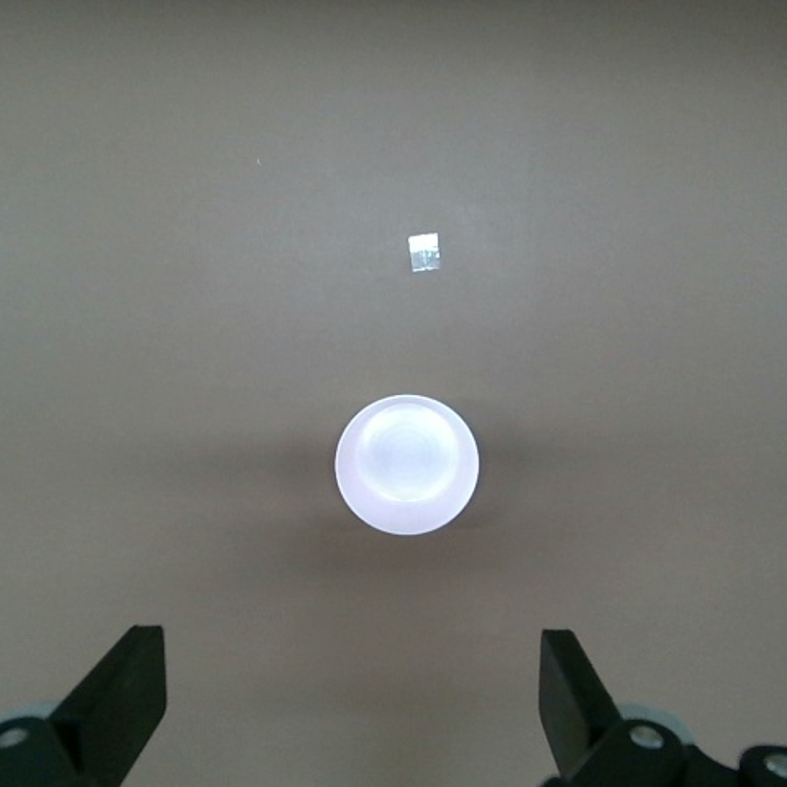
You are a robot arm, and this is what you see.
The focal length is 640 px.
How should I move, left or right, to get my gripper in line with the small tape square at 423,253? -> right
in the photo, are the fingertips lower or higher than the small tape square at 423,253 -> lower
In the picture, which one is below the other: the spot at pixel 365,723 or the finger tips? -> the spot at pixel 365,723
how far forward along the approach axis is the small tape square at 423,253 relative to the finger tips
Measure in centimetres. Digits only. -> 39.9
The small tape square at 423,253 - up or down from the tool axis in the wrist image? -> up
